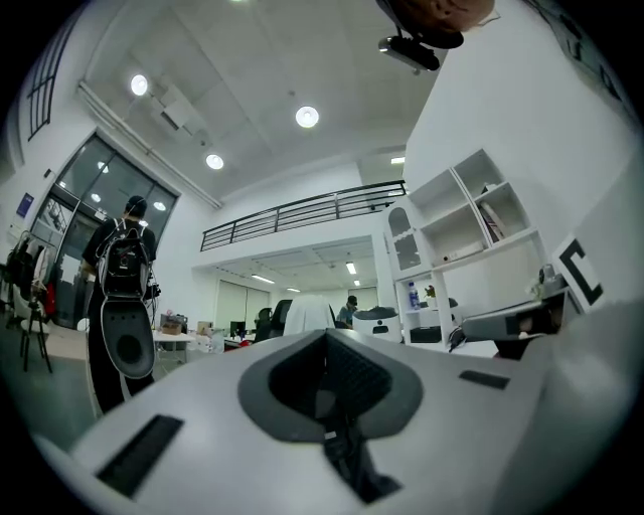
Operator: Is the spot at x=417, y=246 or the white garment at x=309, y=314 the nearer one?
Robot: The white garment at x=309, y=314
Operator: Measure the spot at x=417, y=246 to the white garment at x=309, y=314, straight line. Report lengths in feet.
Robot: Roughly 2.8ft
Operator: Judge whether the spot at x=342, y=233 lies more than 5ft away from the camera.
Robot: Yes
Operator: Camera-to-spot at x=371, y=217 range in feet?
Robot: Roughly 9.2ft
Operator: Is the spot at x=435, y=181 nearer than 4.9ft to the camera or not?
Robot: Yes
